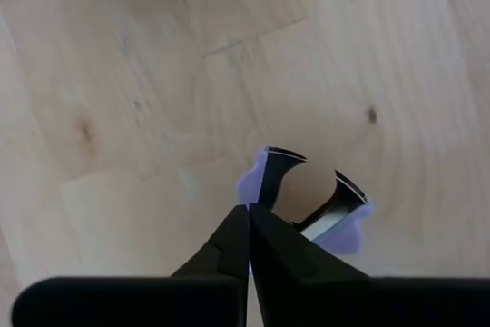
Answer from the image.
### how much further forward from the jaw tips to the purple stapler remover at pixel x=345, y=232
Roughly 0.9 cm.

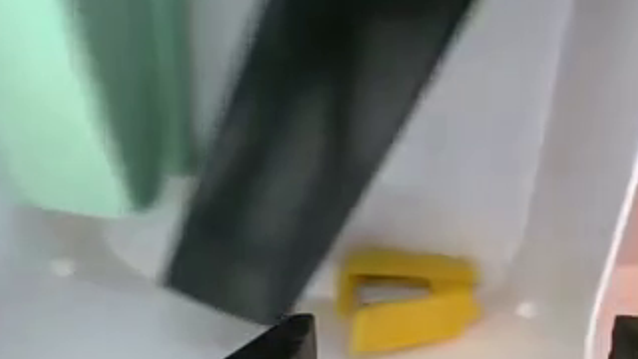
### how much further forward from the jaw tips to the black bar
Roughly 2.6 cm.

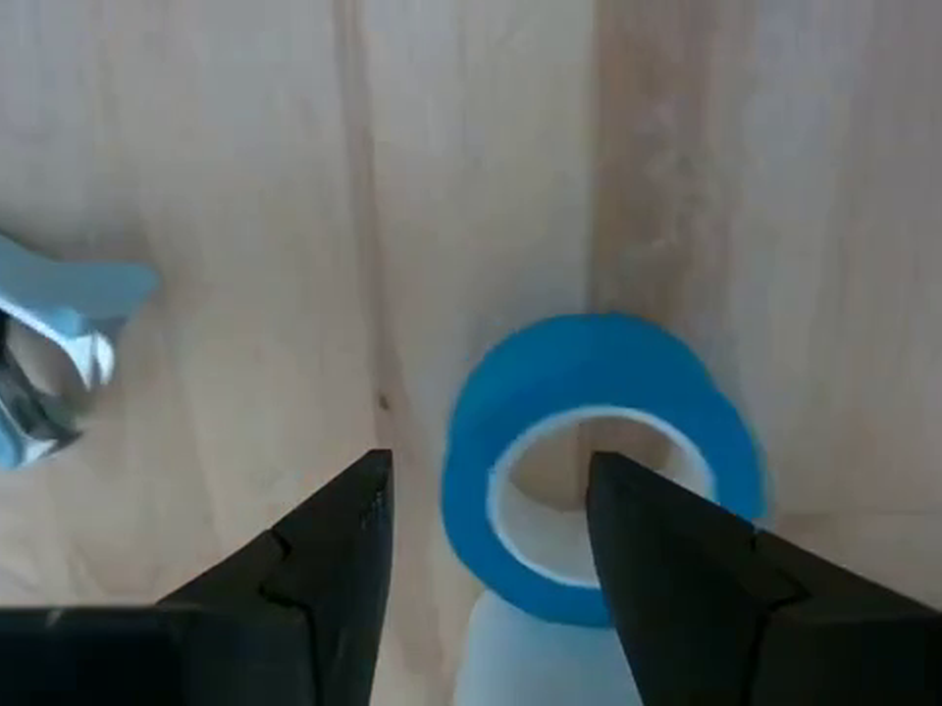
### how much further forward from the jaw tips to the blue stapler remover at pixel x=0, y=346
Roughly 3.3 cm.

